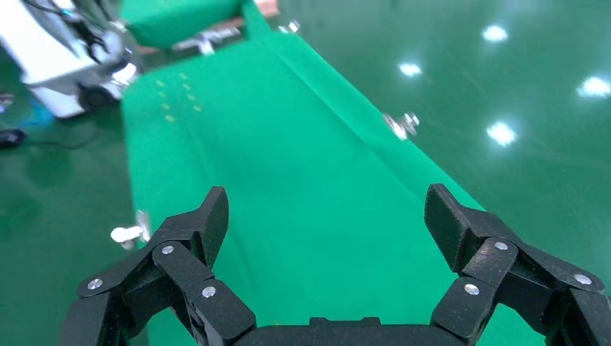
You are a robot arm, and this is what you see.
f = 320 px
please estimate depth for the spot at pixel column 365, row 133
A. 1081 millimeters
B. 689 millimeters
B
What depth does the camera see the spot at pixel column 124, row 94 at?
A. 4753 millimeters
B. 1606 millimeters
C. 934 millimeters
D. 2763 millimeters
C
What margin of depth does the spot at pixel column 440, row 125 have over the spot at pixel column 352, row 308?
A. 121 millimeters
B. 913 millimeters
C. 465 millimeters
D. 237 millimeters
D
